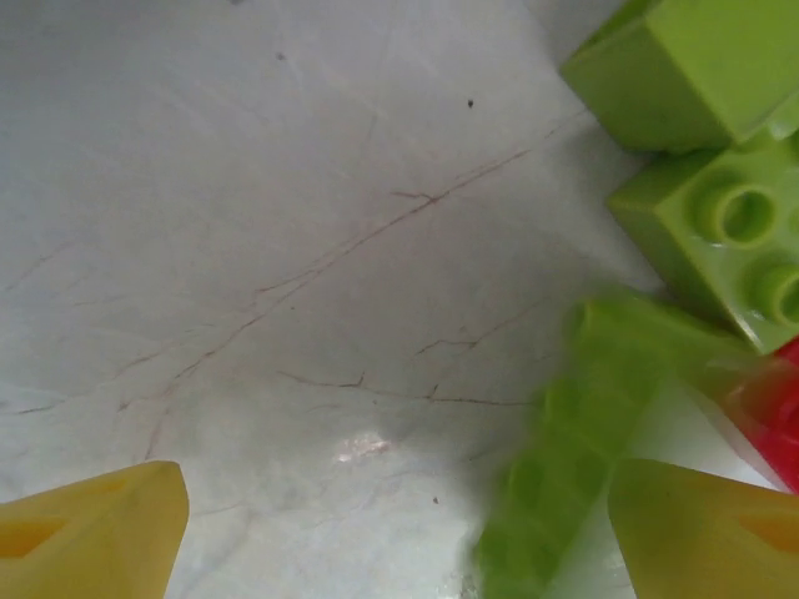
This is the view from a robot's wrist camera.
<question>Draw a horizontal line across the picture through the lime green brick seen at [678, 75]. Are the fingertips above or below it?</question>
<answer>Below</answer>
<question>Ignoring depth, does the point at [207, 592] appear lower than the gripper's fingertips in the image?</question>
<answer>Yes</answer>
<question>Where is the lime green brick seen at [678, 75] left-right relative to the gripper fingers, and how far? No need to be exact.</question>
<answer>Right 3 cm</answer>
